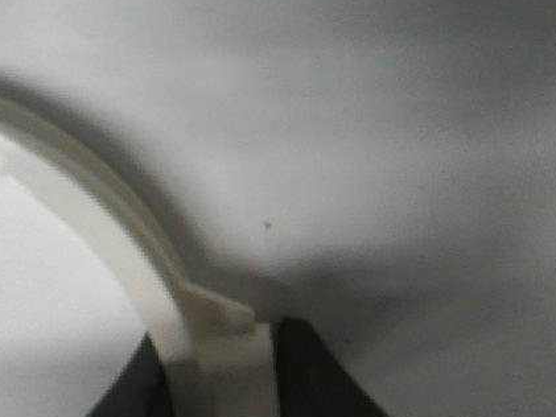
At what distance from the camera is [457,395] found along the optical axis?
0.133m

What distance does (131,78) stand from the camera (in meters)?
0.113

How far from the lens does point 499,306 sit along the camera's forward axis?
5.11 inches

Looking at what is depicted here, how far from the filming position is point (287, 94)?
0.116 m

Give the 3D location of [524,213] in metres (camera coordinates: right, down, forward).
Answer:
(0.046, 0.001, 0.126)

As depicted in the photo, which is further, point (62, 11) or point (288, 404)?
point (62, 11)

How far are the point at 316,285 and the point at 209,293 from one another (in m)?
0.024

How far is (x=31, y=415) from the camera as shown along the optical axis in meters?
0.127

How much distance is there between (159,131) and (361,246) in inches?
1.70

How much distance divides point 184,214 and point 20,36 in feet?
0.139

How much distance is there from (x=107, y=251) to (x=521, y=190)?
76 millimetres

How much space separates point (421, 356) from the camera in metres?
0.131

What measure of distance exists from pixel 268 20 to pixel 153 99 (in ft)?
0.080

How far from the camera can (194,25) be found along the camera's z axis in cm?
11.2

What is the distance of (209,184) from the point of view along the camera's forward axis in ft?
0.389

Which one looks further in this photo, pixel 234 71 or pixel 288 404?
pixel 234 71

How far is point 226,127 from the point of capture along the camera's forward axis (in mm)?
116

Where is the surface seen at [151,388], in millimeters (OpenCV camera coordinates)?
(-18, 25, 90)

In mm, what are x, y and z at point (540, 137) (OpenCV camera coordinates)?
(47, -13, 123)

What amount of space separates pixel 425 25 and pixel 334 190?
0.108 feet
